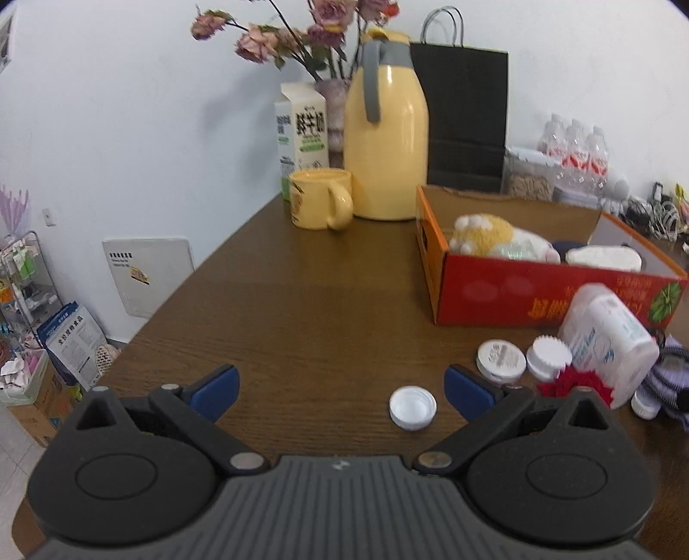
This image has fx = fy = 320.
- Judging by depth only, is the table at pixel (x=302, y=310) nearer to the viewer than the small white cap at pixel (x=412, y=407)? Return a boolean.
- false
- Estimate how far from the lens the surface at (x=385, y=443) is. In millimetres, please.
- The camera is 182 millimetres from the surface at (x=385, y=443).
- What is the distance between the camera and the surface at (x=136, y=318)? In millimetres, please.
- 1123 millimetres.
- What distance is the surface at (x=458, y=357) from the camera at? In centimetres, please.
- 24.3 centimetres.
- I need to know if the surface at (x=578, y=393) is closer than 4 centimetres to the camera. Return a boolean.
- false
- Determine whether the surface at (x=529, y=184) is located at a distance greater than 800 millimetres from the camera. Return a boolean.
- false
